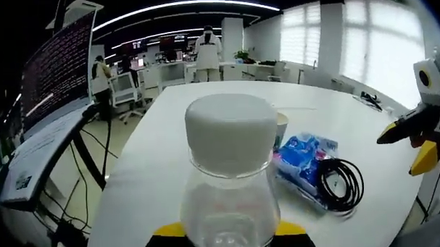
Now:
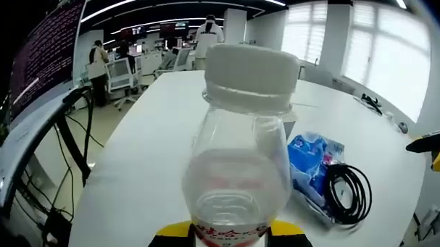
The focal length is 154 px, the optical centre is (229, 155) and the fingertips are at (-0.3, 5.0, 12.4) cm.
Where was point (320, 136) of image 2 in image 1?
[312, 136]
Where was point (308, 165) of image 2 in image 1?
[301, 161]
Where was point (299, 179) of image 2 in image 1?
[292, 173]
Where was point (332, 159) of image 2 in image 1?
[325, 155]
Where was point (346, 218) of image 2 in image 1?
[340, 205]
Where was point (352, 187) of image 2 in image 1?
[345, 178]
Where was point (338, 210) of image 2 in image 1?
[331, 199]
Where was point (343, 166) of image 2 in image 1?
[335, 161]
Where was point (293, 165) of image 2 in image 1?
[287, 162]
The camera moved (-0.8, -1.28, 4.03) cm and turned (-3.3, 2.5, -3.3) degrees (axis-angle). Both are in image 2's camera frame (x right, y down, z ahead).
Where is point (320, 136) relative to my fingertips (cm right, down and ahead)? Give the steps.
In image 1: (312, 136)
Lens distortion: too large to triangulate
Depth by eye ~ 25.5 cm
Right of the camera ~ 17.4 cm
Down from the camera ~ -3.5 cm
Offset = (right, down, depth) - fingertips = (17.4, -3.5, 25.5) - (-0.3, 5.0, 12.4) = (17.7, -8.5, 13.1) cm
Between the fingers? no
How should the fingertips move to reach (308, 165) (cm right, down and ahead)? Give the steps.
In image 1: (301, 161)
Lens distortion: too large to triangulate
Depth by eye ~ 21.5 cm
Right of the camera ~ 12.1 cm
Down from the camera ~ 1.6 cm
Offset = (right, down, depth) - fingertips = (12.1, 1.6, 21.5) - (-0.3, 5.0, 12.4) = (12.4, -3.4, 9.1) cm
Between the fingers? no
